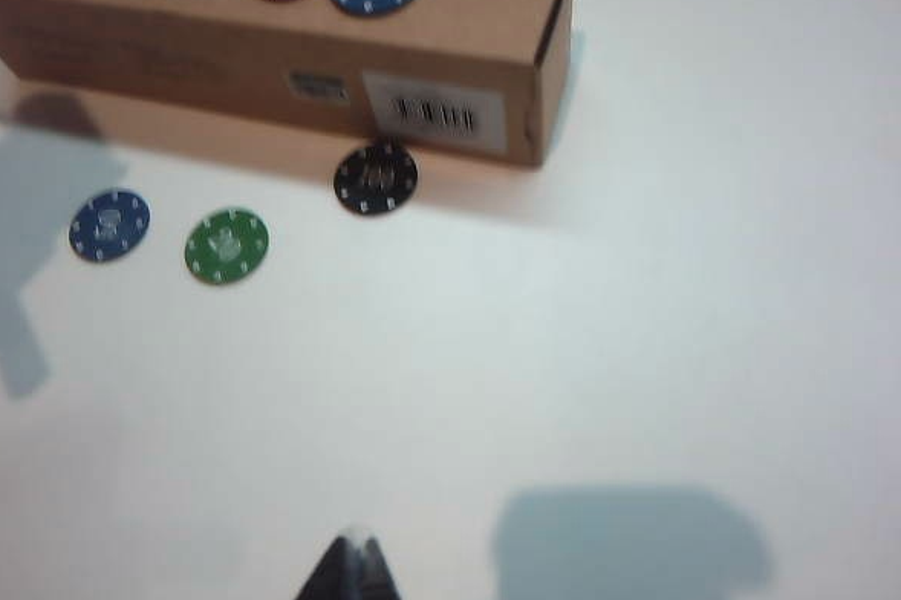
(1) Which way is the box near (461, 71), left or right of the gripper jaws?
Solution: right
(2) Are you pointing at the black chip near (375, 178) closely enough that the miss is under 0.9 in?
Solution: No.
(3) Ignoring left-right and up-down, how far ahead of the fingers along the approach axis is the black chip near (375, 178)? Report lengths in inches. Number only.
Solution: 9.1
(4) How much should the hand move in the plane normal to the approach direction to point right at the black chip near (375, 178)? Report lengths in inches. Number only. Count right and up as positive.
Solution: (-0.6, -1.9)
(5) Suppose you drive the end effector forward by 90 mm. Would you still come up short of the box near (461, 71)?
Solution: Yes.
